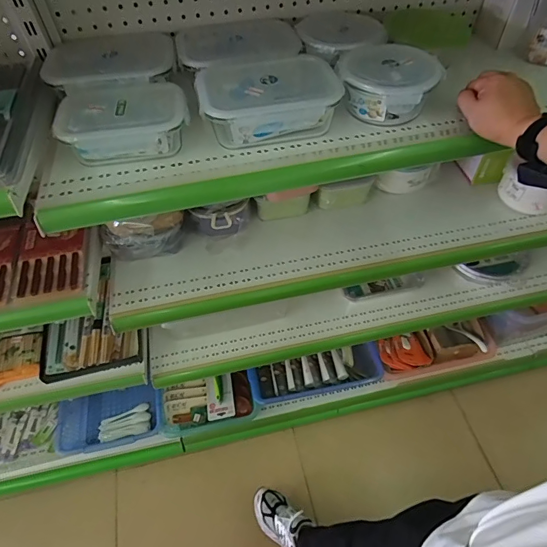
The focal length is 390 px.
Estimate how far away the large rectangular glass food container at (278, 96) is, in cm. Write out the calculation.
Edge pixels: (198, 110), (344, 92)
Physical size ≈ 22.0 cm
Size in pixels = √((344 - 198)² + (110 - 92)²) = 147 px
Depth = focal length × physical size / size in pixels = 390 × 22.0 / 147 = 58.4 cm
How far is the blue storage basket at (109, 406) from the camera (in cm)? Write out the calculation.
Edge pixels: (57, 430), (160, 410)
Physical size ≈ 31.5 cm
Size in pixels = √((160 - 57)² + (430 - 410)²) = 105 px
Depth = focal length × physical size / size in pixels = 390 × 31.5 / 105 = 117.0 cm
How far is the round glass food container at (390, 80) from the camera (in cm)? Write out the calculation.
Edge pixels: (335, 71), (445, 71)
Physical size ≈ 16.8 cm
Size in pixels = 445 - 335 = 110 px
Depth = focal length × physical size / size in pixels = 390 × 16.8 / 110 = 59.6 cm
